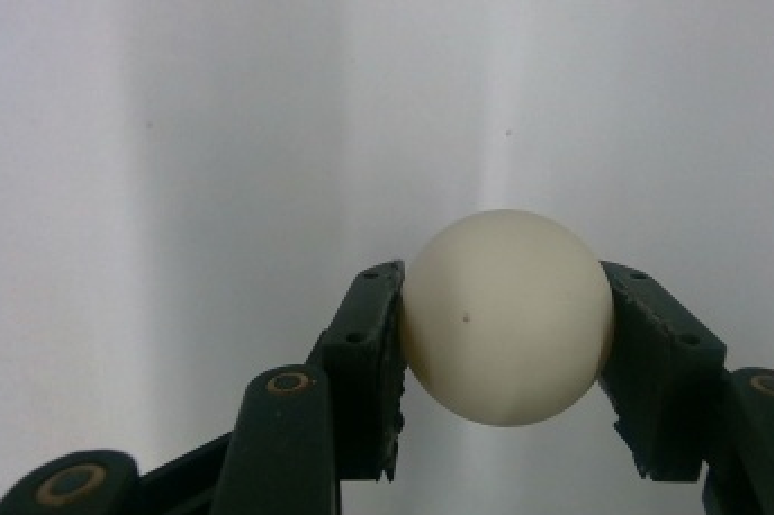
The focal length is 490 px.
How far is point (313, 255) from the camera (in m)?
0.185
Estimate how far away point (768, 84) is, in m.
0.165
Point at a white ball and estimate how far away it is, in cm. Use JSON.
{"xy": [507, 315], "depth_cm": 7.2}
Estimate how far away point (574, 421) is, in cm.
19.6
